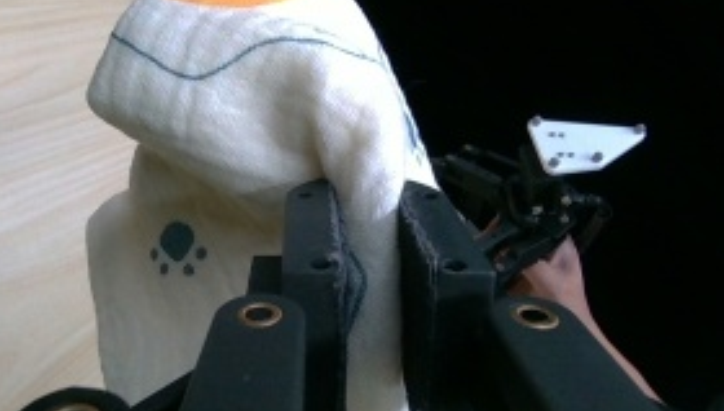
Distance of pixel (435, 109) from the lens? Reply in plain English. It's roughly 1.294 metres from the lens.
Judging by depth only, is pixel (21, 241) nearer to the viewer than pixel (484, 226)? yes
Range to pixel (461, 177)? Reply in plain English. Maybe 0.451 metres.
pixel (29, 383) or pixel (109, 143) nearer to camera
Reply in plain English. It's pixel (29, 383).
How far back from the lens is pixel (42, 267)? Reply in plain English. 0.264 metres.
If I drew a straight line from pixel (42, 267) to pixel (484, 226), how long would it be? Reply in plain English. I'd say 0.314 metres.
